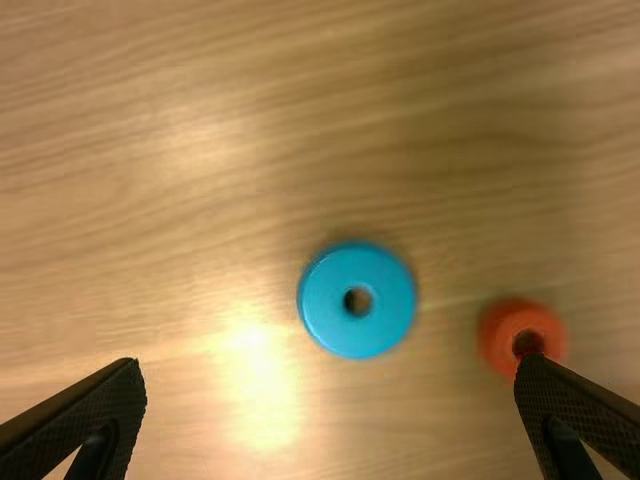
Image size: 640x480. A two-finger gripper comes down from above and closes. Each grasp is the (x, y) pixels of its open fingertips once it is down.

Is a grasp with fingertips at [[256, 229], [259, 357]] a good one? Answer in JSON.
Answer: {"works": false, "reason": "misses"}

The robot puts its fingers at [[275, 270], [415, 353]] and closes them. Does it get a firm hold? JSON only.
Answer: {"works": true}

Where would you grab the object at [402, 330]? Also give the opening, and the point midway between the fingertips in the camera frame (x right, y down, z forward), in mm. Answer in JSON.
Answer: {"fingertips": [[282, 315], [429, 277]], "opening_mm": 81, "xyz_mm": [17, 32, 211]}

